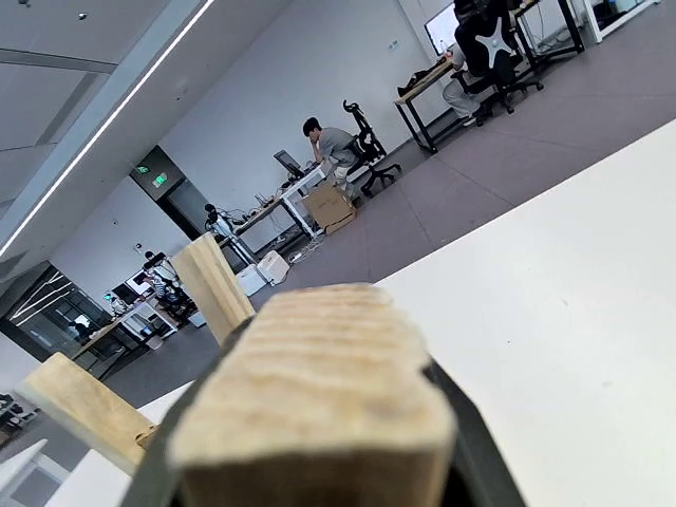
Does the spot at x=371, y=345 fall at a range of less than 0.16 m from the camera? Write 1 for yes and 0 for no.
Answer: 1
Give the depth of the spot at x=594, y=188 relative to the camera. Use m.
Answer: 0.364
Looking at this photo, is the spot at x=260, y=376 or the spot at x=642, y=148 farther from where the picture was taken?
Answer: spot at x=642, y=148
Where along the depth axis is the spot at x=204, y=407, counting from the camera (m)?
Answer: 0.061
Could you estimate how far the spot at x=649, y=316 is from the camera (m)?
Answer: 0.227
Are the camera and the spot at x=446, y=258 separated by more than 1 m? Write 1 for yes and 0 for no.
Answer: 0
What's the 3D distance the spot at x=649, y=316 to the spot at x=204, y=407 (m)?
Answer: 0.300
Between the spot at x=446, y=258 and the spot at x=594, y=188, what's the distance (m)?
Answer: 0.178
